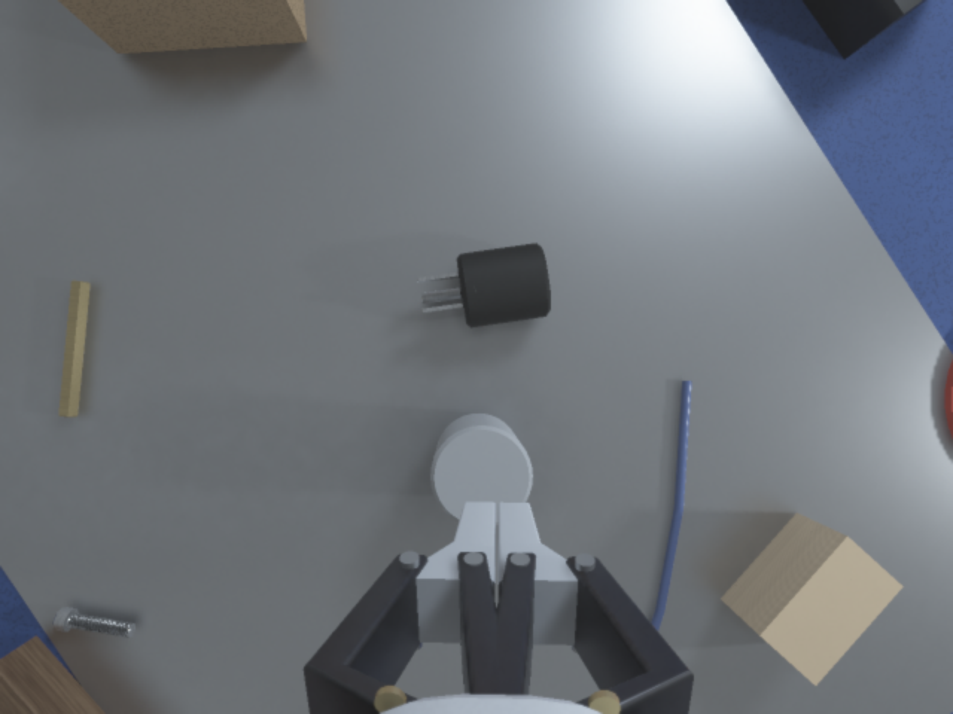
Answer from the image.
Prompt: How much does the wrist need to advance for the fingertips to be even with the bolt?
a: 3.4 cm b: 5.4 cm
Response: b

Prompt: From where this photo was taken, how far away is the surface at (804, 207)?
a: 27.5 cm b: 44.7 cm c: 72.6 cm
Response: a

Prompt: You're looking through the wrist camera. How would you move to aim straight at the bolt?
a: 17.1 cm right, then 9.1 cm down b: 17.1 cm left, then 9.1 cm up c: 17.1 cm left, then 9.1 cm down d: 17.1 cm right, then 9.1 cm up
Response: c

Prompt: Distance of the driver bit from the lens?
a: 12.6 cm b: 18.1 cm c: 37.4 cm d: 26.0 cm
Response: d

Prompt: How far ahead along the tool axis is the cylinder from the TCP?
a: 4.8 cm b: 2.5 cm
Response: a

